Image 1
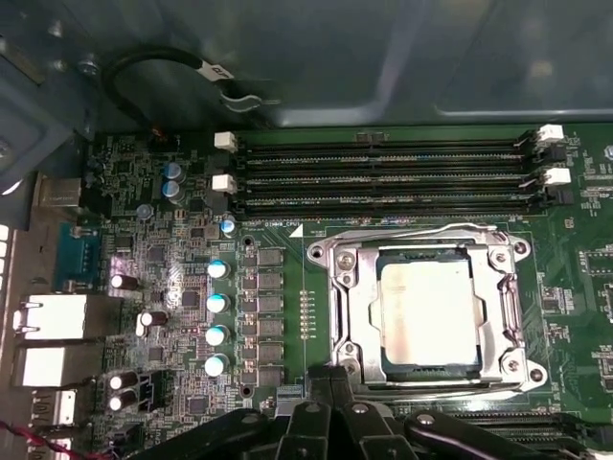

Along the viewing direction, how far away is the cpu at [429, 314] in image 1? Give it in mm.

Approximately 162 mm.

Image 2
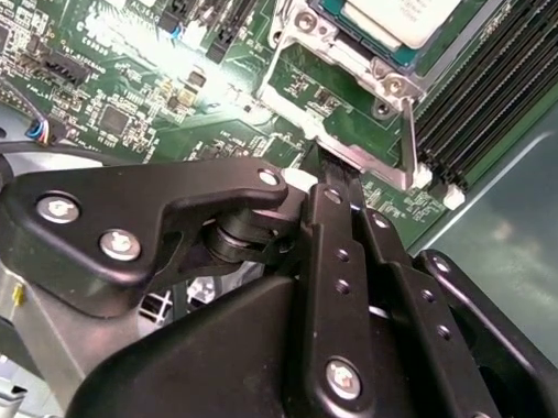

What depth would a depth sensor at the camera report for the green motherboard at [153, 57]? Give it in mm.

Approximately 188 mm.

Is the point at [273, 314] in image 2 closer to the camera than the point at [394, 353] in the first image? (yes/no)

Yes.

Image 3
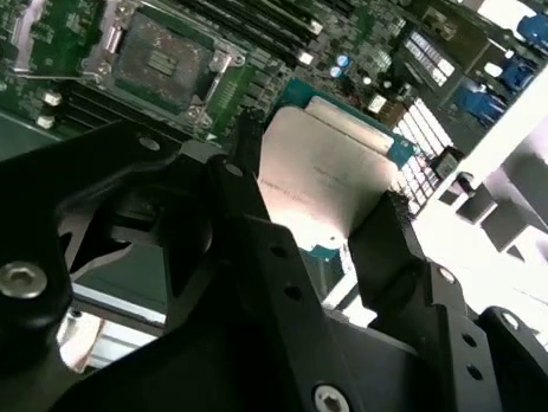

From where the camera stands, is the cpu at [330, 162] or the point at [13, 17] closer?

The cpu at [330, 162].

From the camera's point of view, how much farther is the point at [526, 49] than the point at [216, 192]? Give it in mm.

Approximately 125 mm.

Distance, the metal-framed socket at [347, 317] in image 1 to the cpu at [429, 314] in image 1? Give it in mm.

Approximately 35 mm.

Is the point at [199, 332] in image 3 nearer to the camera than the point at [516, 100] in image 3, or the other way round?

The point at [199, 332] in image 3.

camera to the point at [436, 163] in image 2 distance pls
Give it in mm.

Approximately 196 mm.

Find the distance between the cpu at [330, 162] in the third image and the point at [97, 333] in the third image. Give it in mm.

Approximately 456 mm.

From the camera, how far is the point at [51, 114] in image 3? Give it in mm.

Approximately 345 mm.

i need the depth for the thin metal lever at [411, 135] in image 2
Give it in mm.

Approximately 188 mm.

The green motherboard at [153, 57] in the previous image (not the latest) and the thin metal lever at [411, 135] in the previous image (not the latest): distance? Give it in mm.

Approximately 117 mm.

